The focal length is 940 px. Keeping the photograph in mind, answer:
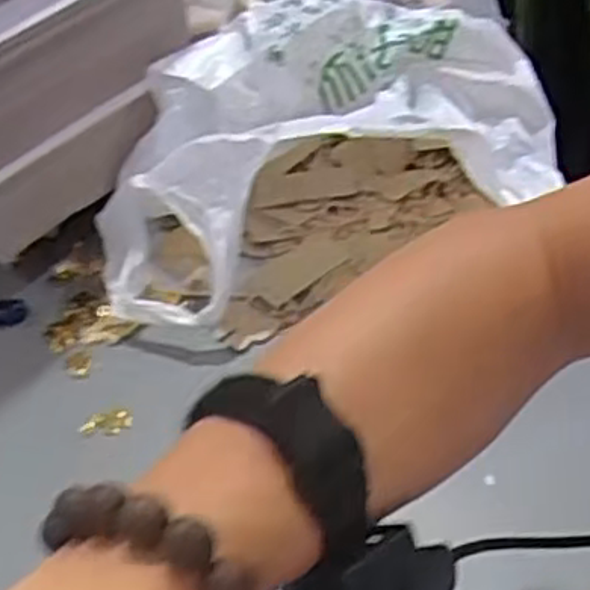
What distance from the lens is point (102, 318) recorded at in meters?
0.64

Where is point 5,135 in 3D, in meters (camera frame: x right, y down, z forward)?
(-0.189, -0.104, 0.614)

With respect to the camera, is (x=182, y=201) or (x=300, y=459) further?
(x=182, y=201)

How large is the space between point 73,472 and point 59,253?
15.7 centimetres

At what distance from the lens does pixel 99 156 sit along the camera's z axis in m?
0.67

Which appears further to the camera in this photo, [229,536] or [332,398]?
[332,398]

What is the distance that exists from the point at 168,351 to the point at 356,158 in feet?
0.70

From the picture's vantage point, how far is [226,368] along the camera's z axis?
602 millimetres

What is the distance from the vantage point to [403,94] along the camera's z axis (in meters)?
0.61

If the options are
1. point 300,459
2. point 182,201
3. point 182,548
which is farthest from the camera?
point 182,201

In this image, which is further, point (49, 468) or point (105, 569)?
point (49, 468)

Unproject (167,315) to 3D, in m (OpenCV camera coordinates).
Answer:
(-0.082, 0.013, 0.603)

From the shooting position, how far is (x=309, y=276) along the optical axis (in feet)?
2.10

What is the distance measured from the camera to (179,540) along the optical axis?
0.24 m

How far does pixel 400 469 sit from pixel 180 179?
349 mm

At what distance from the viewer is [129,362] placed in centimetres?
61.1

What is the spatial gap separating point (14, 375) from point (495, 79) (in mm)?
387

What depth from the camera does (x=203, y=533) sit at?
0.25 meters

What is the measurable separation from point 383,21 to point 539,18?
28.55 inches

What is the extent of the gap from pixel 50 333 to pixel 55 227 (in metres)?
0.08

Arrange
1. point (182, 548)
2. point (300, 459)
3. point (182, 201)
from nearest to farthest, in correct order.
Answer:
point (182, 548) → point (300, 459) → point (182, 201)

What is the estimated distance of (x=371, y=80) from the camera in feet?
2.12

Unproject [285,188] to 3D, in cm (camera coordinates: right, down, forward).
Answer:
(-0.7, -8.0, 71.0)
